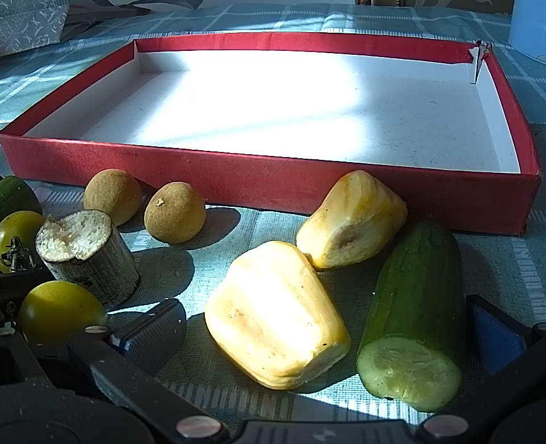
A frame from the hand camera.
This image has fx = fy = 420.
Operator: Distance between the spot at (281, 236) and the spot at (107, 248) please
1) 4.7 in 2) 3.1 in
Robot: 2)
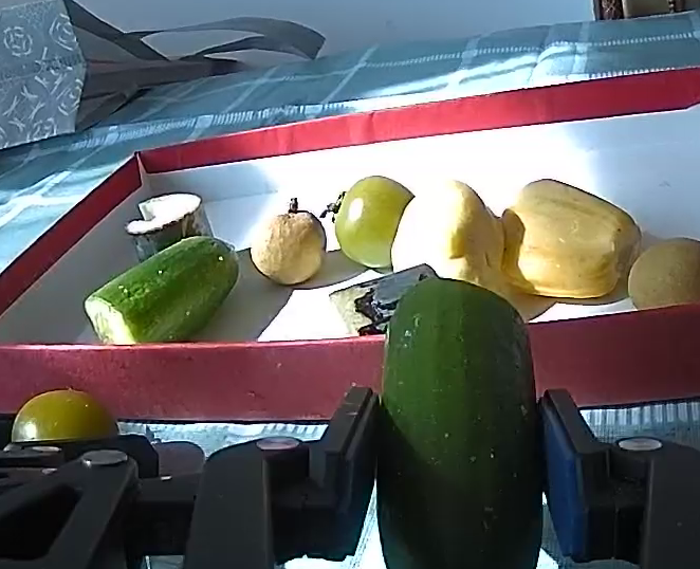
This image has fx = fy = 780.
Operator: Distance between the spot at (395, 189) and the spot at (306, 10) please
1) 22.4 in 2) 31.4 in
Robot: 1)
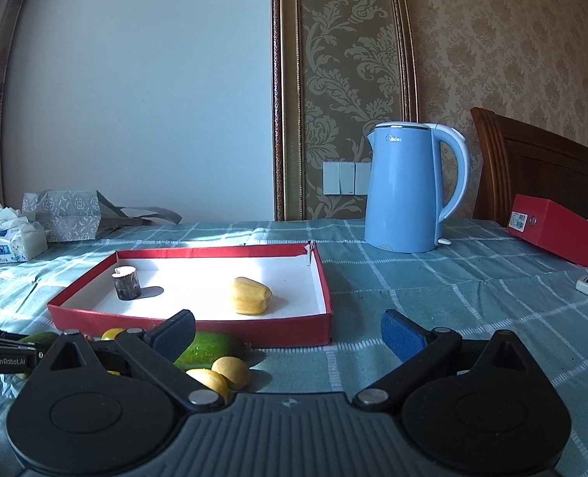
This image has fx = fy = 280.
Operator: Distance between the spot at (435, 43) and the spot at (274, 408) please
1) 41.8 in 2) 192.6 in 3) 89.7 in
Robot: 1)
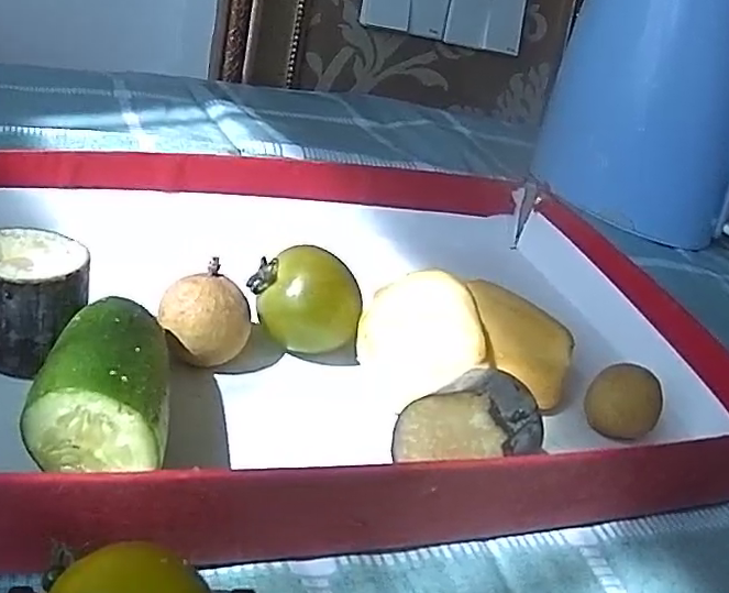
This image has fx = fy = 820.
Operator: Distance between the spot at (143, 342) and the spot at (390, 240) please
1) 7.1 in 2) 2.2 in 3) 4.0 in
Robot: 1)
